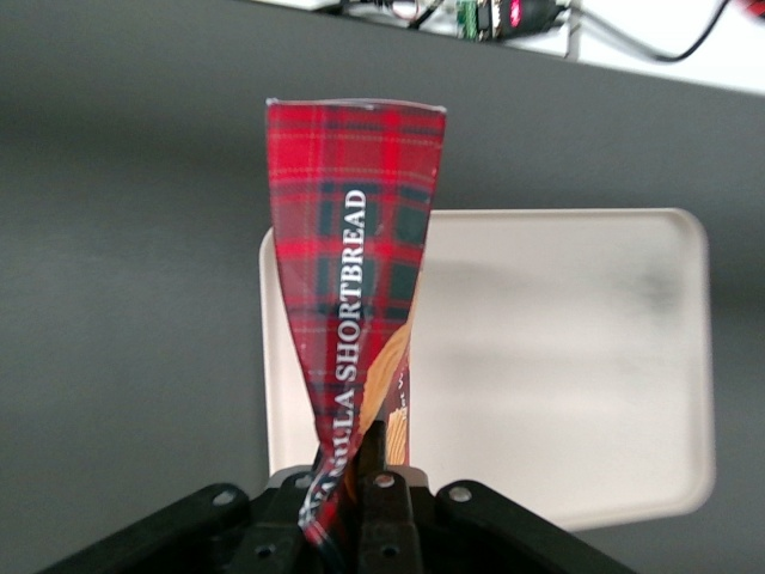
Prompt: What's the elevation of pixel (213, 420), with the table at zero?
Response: approximately 0 mm

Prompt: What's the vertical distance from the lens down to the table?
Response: approximately 363 mm

